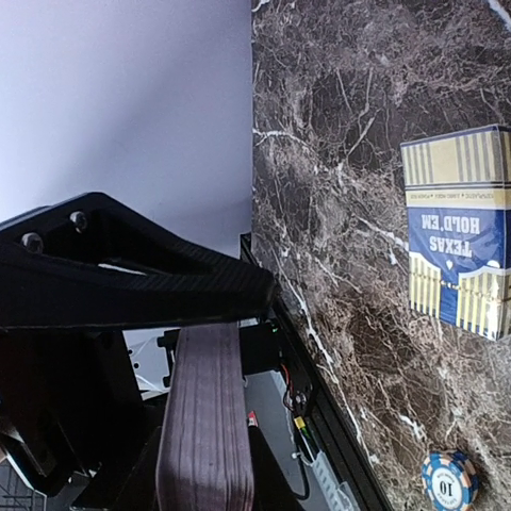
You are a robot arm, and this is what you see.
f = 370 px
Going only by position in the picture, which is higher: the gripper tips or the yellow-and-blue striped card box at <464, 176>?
The yellow-and-blue striped card box at <464, 176>

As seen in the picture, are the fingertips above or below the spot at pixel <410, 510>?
Above

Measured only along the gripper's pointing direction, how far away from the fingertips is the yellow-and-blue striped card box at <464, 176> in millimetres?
68 mm

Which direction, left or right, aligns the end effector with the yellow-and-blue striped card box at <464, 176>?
Right

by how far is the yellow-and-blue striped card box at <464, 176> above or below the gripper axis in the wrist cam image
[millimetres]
63 mm up

